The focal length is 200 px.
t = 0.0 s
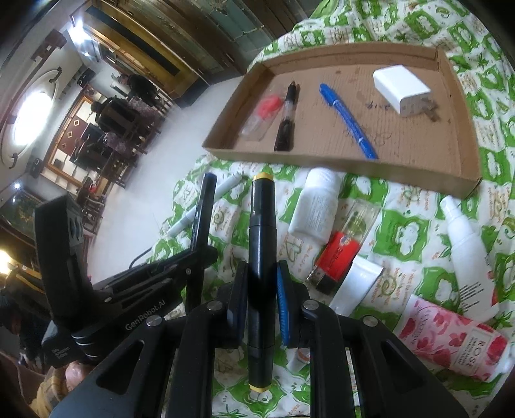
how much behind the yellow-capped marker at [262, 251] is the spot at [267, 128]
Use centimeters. Approx. 12.3 centimeters.
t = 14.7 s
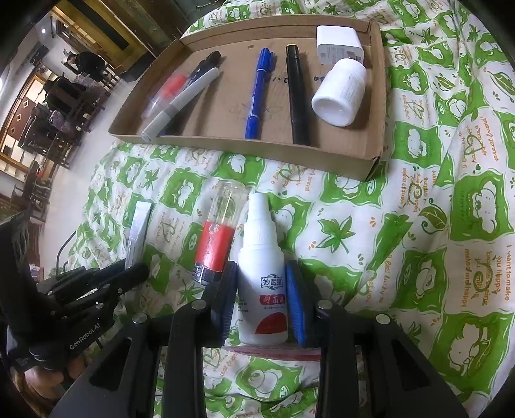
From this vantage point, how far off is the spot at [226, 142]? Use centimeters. Approx. 12.7 centimeters.
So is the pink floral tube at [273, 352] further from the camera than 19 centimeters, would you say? No.
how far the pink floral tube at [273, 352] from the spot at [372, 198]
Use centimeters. Approx. 11.1 centimeters.
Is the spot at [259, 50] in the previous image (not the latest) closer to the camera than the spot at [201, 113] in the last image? No.
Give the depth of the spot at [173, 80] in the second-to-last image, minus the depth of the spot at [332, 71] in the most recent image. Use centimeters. 176.6 centimeters.
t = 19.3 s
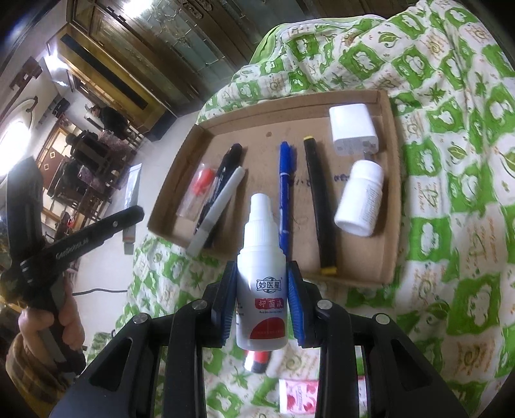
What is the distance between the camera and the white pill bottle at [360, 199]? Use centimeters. Approx. 13.4 centimeters.
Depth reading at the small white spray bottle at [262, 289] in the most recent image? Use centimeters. Approx. 9.9 centimeters.
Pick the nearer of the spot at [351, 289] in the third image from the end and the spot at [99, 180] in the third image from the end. The spot at [351, 289] in the third image from the end.
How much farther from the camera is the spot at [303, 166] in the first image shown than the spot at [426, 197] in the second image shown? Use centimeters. 9.2 centimeters.
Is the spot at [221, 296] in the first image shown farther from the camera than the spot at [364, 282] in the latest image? No.
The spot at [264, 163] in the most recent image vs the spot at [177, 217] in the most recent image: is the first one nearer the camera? Yes.
